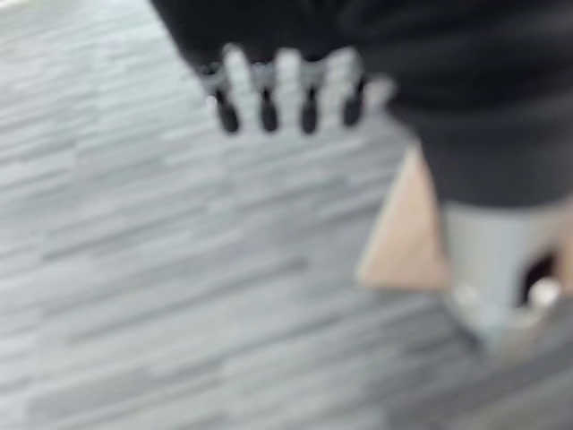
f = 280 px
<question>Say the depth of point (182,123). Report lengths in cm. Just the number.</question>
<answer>72.5</answer>
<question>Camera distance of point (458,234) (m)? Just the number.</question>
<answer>0.178</answer>
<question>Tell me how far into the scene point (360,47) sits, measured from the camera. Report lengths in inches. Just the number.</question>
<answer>4.9</answer>
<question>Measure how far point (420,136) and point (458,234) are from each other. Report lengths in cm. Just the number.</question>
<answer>7.5</answer>
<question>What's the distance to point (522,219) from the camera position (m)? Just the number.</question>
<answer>0.156</answer>
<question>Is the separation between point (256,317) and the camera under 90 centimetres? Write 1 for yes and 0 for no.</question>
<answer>1</answer>
